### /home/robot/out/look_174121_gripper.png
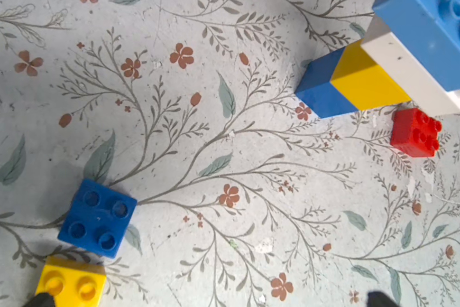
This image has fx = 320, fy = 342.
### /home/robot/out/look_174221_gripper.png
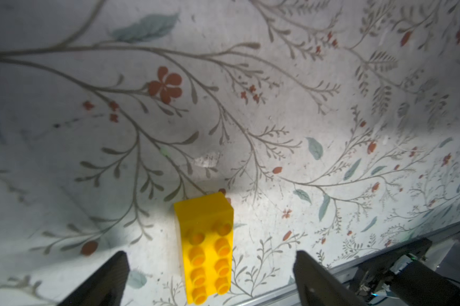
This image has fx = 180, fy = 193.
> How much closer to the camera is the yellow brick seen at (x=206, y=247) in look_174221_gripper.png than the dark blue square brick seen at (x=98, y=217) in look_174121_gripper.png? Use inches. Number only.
2.8
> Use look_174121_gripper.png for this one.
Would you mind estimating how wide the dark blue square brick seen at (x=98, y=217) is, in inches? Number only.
1.2
